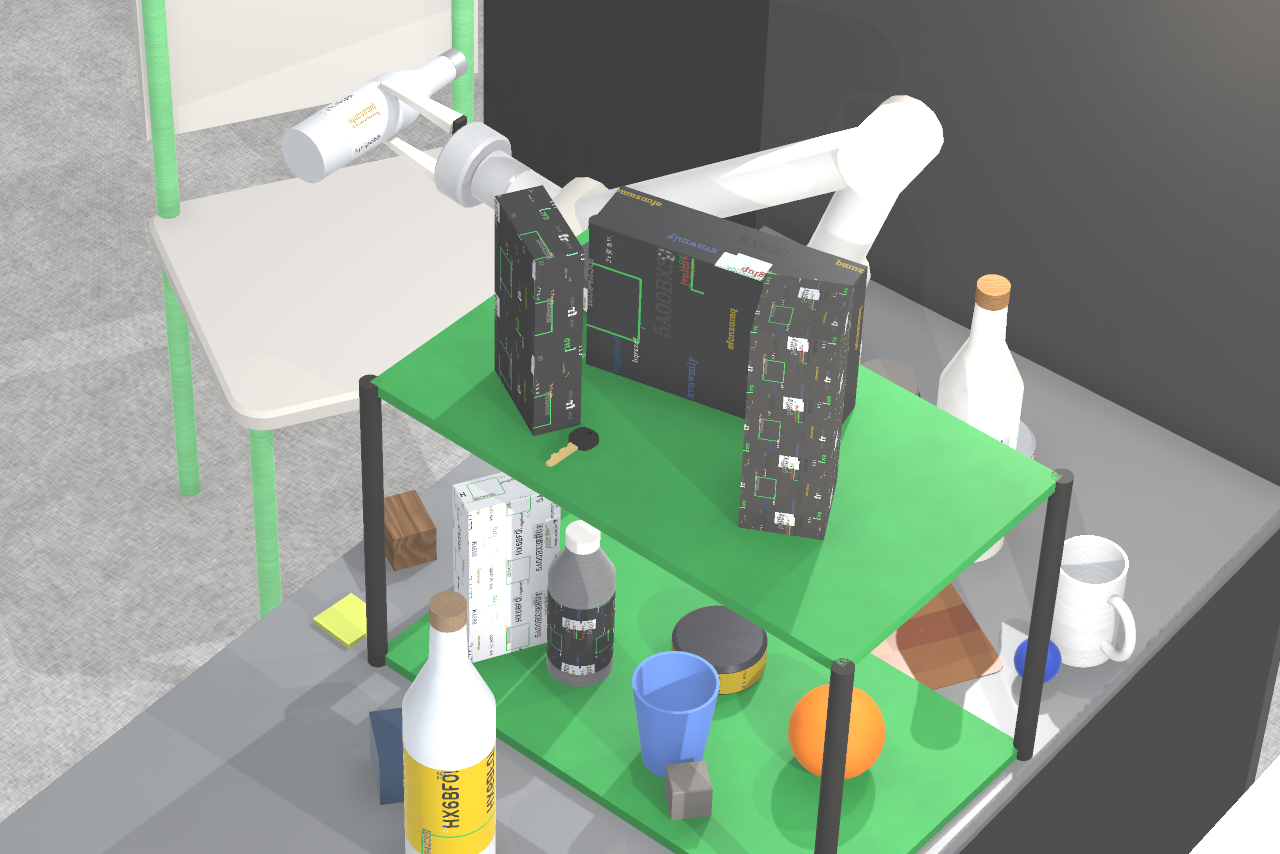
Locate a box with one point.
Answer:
[503, 562]

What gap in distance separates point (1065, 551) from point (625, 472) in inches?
19.46

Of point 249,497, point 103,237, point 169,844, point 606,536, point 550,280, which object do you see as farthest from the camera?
point 103,237

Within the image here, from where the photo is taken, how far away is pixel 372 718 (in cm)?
303.0

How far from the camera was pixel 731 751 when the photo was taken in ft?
10.089

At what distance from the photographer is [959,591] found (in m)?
3.250

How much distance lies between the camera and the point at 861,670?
315.4 centimetres

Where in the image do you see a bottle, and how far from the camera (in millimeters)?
(581,609), 3065 millimeters

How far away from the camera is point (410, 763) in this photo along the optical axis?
9.441 feet

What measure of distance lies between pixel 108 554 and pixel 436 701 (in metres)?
1.779

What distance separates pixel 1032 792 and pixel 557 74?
1157 mm

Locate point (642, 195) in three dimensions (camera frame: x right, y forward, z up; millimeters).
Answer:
(2, 2898, 190)

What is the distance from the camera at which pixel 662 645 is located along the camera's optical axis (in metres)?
3.170

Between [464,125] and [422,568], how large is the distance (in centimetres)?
52.5

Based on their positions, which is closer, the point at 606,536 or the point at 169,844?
the point at 169,844

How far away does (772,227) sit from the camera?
364.1 centimetres

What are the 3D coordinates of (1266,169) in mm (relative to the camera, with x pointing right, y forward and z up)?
(562, 3176, 231)

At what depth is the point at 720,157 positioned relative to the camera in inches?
170.33

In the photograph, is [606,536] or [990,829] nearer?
[606,536]
